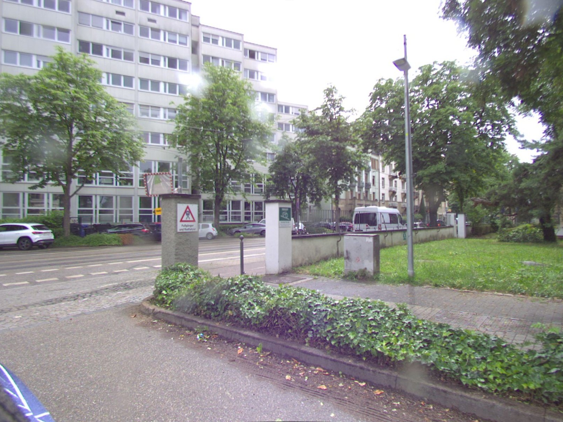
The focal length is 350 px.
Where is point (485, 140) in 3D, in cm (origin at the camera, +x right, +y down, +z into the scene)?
(1785, -604, 3018)

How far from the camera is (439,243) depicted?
18.1m

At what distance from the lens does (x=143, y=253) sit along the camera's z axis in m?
18.3

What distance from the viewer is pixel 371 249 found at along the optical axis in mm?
7913

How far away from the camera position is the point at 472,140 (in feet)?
88.2

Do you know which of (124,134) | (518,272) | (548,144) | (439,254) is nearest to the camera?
(518,272)

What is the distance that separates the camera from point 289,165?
1675 inches

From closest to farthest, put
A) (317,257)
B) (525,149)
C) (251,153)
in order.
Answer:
(317,257), (525,149), (251,153)

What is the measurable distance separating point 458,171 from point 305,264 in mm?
22452

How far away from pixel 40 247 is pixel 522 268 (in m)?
24.5

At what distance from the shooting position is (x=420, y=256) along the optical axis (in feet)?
37.6

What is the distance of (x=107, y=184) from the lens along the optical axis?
3637 centimetres

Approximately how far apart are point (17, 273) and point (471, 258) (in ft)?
47.3

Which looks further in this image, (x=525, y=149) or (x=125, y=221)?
(x=125, y=221)

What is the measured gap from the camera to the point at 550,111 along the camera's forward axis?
882 cm

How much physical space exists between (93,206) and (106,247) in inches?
566

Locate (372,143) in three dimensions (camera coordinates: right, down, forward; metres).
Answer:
(8.04, -5.79, 30.79)

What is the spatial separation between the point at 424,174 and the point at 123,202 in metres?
30.5

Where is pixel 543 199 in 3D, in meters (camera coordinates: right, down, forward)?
(12.31, -0.53, 16.15)

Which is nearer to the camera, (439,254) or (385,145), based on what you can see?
(439,254)

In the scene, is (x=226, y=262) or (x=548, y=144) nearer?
(x=226, y=262)

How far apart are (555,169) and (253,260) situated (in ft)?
45.0

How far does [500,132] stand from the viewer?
3147cm
